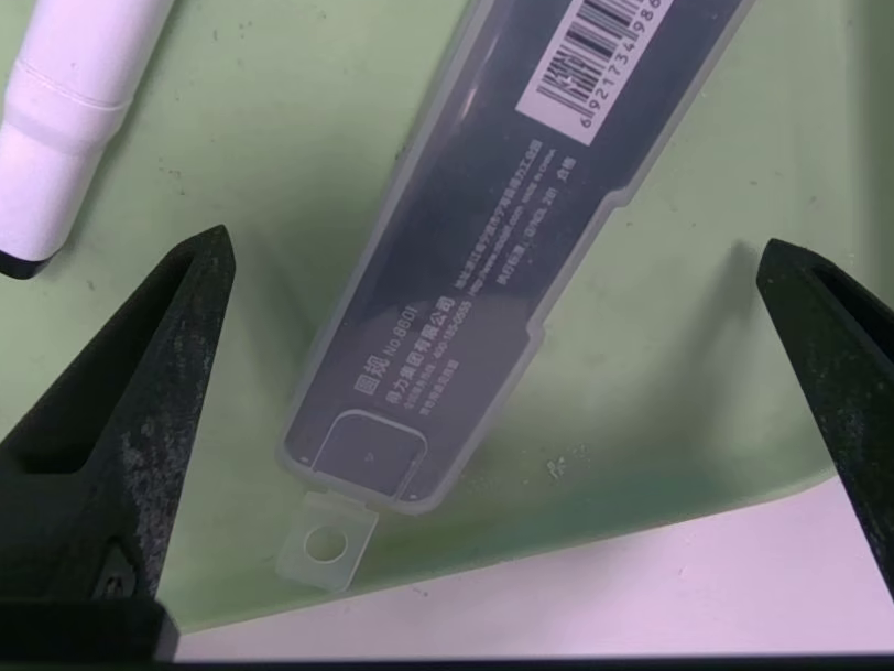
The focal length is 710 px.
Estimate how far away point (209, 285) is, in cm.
11.3
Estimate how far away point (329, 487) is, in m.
0.14
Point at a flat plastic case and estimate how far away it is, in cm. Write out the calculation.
Pixel: (477, 209)
Opposite edges: (405, 146), (584, 256)
Size in the image = √((584 − 405)² + (256 − 146)²) = 210 px
Real size ≈ 3.5 cm
Distance from the camera = focal length × real size / size in the image = 710 × 3.5 / 210 = 11.8 cm
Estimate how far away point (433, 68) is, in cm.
12.0
